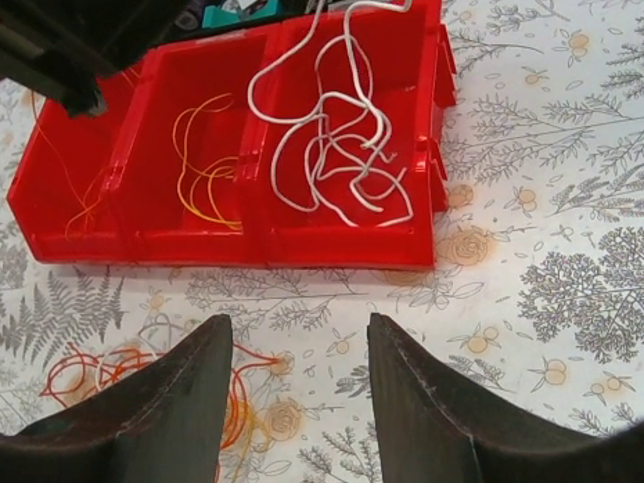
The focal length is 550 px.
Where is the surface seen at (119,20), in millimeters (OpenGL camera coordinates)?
(-86, 94, -230)

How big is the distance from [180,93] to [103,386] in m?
0.256

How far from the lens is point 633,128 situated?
362 mm

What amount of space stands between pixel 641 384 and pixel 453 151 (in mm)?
196

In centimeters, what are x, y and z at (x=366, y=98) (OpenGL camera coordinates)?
(3.6, 11.6, -44.9)

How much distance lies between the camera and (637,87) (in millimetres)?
373

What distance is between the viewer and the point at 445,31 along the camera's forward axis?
364mm

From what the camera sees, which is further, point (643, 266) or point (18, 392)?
point (18, 392)

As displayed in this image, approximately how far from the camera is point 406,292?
37.3cm

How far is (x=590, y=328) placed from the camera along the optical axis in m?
0.321

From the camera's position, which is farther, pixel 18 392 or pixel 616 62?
pixel 18 392

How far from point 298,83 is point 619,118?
8.78 inches

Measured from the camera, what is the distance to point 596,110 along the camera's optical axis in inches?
14.84

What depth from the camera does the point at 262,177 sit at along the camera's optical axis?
36.6cm

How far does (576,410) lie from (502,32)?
288mm

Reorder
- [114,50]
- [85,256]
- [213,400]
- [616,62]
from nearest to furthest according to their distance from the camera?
[213,400], [114,50], [616,62], [85,256]

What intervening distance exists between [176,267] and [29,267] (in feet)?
0.600

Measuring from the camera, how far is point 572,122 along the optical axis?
0.379 metres

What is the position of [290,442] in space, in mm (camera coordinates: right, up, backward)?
(-21, -134, -359)

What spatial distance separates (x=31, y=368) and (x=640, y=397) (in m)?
0.470

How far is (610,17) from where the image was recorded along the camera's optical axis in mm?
403

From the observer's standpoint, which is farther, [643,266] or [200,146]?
[200,146]

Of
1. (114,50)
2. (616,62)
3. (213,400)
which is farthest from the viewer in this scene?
(616,62)
